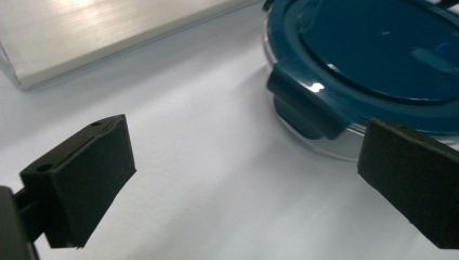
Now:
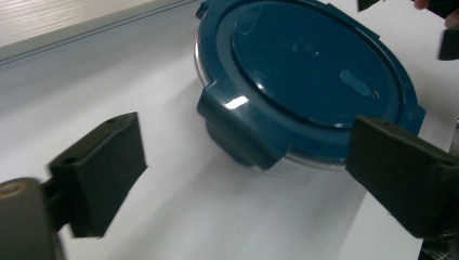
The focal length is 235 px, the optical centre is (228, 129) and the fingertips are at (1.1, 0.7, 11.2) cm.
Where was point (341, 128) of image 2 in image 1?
[418, 101]
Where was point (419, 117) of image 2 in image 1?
out of view
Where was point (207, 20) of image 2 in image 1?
[275, 9]
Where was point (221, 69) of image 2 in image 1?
[289, 49]
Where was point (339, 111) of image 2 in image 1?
[414, 85]
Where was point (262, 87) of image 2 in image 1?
[330, 63]
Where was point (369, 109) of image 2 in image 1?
[450, 85]
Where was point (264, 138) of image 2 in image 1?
[333, 106]
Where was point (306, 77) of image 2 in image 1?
[377, 54]
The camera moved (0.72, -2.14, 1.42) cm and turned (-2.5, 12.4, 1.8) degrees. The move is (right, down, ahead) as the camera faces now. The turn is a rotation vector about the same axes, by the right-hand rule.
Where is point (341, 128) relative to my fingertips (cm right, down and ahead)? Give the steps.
In image 1: (418, 101)
Lens distortion: small
With the camera's turn undone = (418, 101) rotated by (2.5, -12.4, -1.8) degrees = (345, 90)
Shift in y = 90 - 128 = -38 px
Pixels from centre = 90 - 129 = -39 px
Depth = (focal length * move down - pixels from centre * move ahead) / shift = (235 * (-2.14) - (-39) * 1.42) / (-38) = (-502.9 - (-55.38)) / (-38) = -447.52 / (-38) = 11.8 cm
Right of the camera = (x - centre x) * depth / focal length = (341 - 228) * 11.8 / 235 = 5.7 cm
Down from the camera = (y - centre y) * depth / focal length = (128 - 129) * 11.8 / 235 = -0.1 cm
Offset = (right, down, depth) - fingertips = (5.7, -0.1, 11.8) - (1.1, 0.7, 11.2) = (4.6, -0.8, 0.6) cm
Between the fingers? maybe
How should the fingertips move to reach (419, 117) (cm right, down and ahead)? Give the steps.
In image 1: out of view, so can't triangulate
Depth: about 14.1 cm
Right of the camera = (x - centre x) * depth / focal length = (419 - 228) * 14.1 / 235 = 11.5 cm
Down from the camera = (y - centre y) * depth / focal length = (117 - 129) * 14.1 / 235 = -0.7 cm
Offset = (right, down, depth) - fingertips = (11.5, -0.7, 14.1) - (1.1, 0.7, 11.2) = (10.4, -1.4, 2.9) cm
Between the fingers? no
